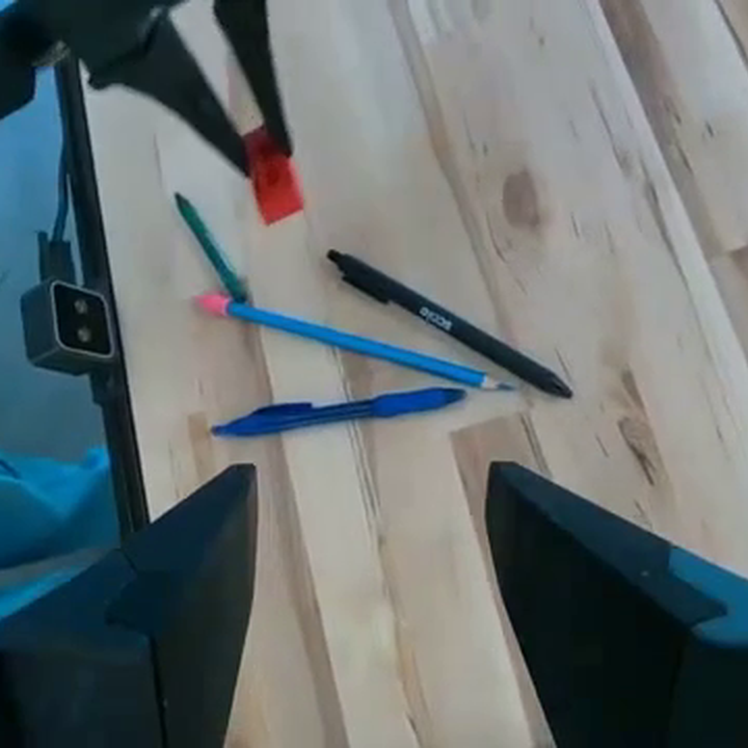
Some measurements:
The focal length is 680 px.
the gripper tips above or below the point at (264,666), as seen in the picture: Above.
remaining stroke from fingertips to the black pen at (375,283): 255 millimeters.
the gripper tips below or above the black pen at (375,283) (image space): Below.
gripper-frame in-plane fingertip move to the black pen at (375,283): 19 millimeters to the right; 23 millimeters down.
